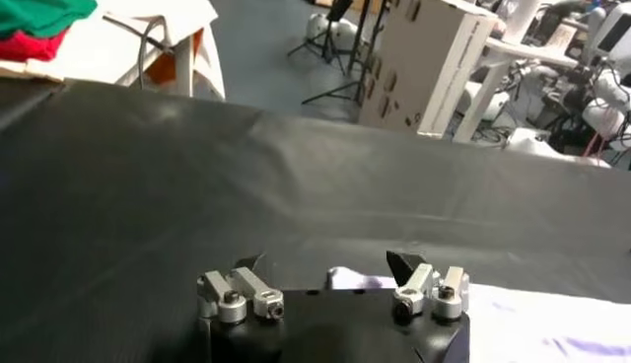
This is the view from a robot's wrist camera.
The point at 350,147: less than 20 inches from camera? True or false?
=> True
Tell me the distance from the viewpoint to the point at 516,347.
=> Around 8.2 inches
please estimate depth for the point at 263,94
=> Around 89.3 inches
Could you estimate how much farther the point at 260,226 is from the camera than the point at 268,311?
=> Around 3.8 inches
Is the point at 240,193 farther from the camera than the point at 401,115, or is it the other way around?
=> The point at 401,115
What distance is there between the point at 260,226 and the point at 401,115?
=> Around 47.8 inches
